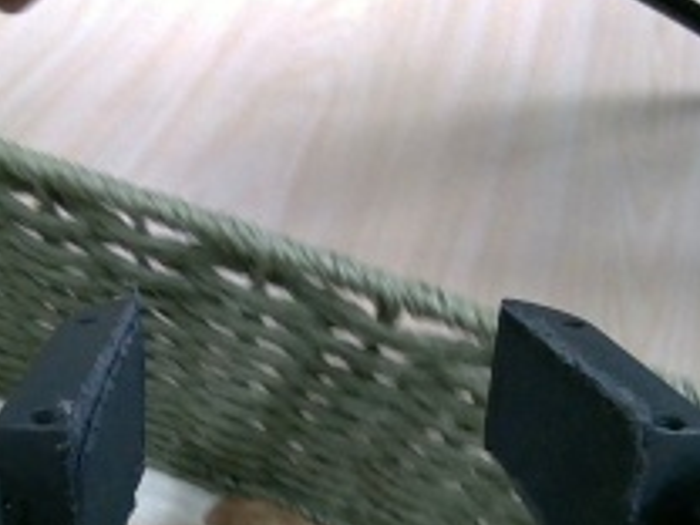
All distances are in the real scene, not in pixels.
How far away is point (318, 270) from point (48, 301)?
0.08 metres

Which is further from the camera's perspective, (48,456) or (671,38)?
(671,38)

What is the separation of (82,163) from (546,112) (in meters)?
0.23

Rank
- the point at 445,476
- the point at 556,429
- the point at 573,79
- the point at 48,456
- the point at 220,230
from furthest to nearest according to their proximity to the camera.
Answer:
the point at 573,79, the point at 445,476, the point at 220,230, the point at 556,429, the point at 48,456

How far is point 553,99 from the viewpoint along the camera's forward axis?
0.39 meters

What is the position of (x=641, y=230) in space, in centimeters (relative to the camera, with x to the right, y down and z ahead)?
(12.7, -1.3, 34.4)

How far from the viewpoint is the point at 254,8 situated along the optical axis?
15.95 inches

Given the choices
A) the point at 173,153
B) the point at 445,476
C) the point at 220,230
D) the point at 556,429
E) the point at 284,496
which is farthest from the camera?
the point at 173,153

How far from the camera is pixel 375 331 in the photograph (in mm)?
160

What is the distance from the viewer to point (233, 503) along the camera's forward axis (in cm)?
22.8

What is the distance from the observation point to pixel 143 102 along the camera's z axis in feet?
1.13

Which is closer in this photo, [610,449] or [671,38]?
[610,449]

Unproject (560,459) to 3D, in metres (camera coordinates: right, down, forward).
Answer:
(0.024, 0.023, 0.086)

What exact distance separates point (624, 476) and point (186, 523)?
0.584 feet

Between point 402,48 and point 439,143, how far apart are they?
7.2 centimetres

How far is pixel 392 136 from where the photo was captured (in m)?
0.36

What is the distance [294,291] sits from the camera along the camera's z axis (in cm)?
15.7

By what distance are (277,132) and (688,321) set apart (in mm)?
193

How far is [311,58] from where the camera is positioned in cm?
38.4

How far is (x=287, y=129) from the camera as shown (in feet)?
1.14

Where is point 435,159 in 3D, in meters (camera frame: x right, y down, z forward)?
(0.038, -0.047, 0.351)

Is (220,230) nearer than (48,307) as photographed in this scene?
Yes
